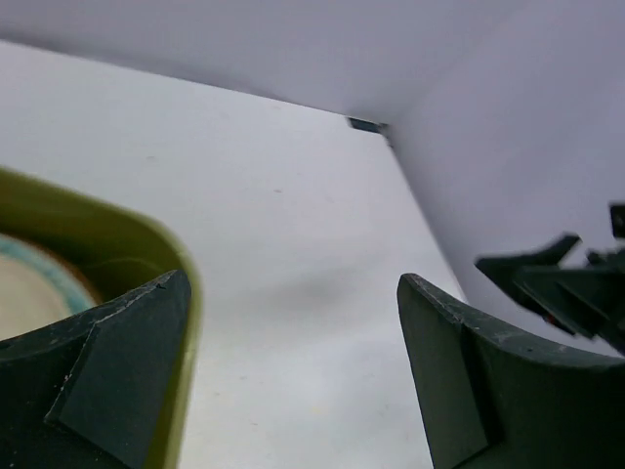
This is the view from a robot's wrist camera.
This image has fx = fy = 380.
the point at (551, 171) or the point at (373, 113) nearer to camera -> point at (551, 171)
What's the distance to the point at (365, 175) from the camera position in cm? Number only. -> 82.2
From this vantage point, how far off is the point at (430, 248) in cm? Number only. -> 83.1
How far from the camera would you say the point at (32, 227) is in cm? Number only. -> 30.5
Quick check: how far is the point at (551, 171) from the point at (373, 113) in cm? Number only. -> 40.5
